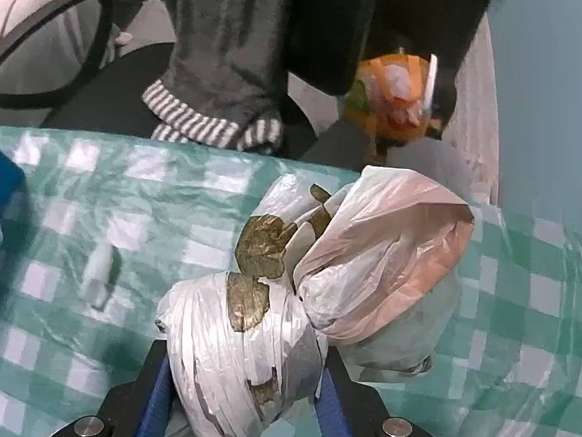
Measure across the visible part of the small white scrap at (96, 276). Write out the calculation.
Actual size: about 5.1 cm
Endpoints: (93, 307), (100, 242)
Apparent size = sqrt((100 - 93)^2 + (307 - 242)^2) = 65 px
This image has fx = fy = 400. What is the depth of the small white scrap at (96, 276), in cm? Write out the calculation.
Distance = focal length * actual size / apparent size = 400 * 5.1 / 65 = 31.4 cm
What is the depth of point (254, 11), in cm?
45.1
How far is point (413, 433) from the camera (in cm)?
7.3
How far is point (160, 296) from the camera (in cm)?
29.0
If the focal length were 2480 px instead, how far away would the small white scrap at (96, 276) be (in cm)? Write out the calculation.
Distance = focal length * actual size / apparent size = 2480 * 5.1 / 65 = 194.6 cm
